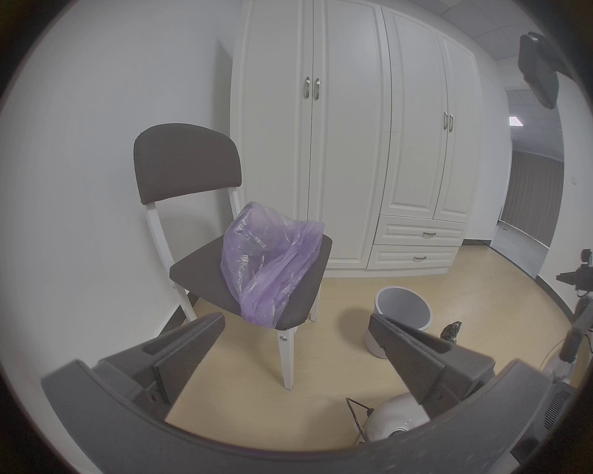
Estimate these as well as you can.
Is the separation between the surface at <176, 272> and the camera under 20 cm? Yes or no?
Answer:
no
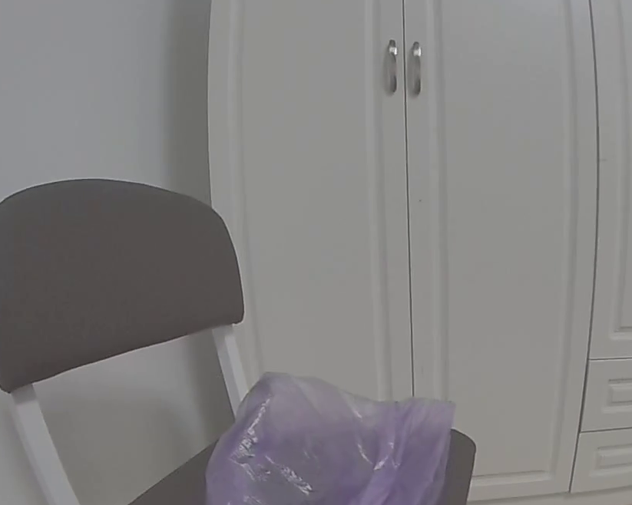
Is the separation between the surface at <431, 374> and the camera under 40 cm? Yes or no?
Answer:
no
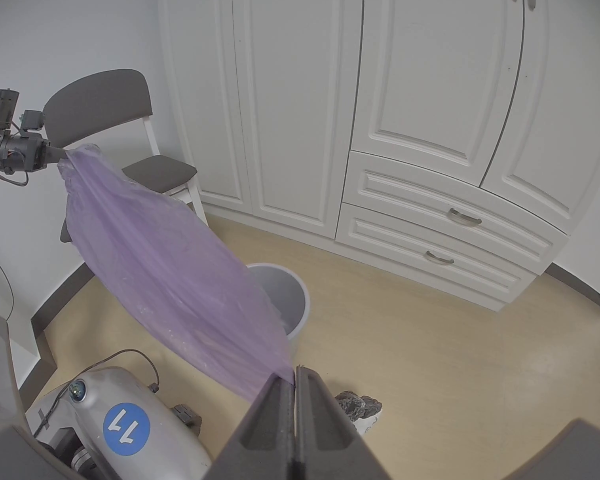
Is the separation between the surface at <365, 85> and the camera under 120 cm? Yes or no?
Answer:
yes
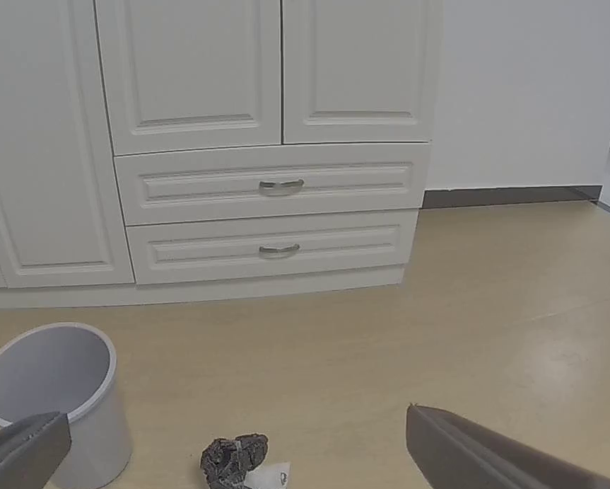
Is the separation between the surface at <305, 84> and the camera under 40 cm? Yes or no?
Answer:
no
